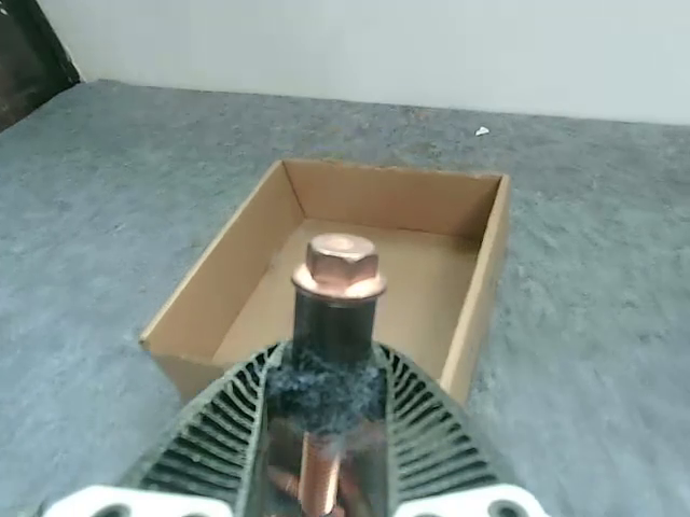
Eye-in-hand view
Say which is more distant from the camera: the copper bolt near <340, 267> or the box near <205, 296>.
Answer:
the box
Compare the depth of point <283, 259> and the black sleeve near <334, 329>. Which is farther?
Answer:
point <283, 259>
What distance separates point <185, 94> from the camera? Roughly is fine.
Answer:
roughly 22 inches
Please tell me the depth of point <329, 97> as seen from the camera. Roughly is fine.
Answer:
roughly 19 inches
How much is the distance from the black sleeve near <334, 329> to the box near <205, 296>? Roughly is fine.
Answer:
roughly 7 inches
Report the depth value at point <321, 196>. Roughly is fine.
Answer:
roughly 13 inches
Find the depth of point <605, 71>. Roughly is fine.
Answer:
roughly 14 inches
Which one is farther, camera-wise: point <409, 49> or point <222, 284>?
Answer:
point <409, 49>
